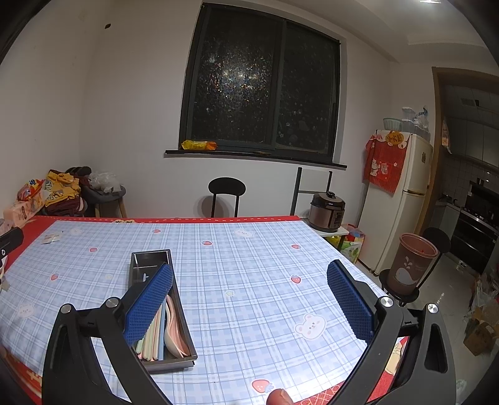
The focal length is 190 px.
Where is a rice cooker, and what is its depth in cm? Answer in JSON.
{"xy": [326, 206], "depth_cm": 131.4}
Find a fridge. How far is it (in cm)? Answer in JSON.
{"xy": [389, 215], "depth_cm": 138.0}
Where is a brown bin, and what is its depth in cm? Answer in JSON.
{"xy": [402, 277], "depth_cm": 68.6}
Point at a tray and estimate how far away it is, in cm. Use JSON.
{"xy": [142, 262], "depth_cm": 39.2}
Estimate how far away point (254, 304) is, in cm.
34.4
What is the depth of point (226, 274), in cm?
42.4
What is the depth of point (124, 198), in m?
1.229
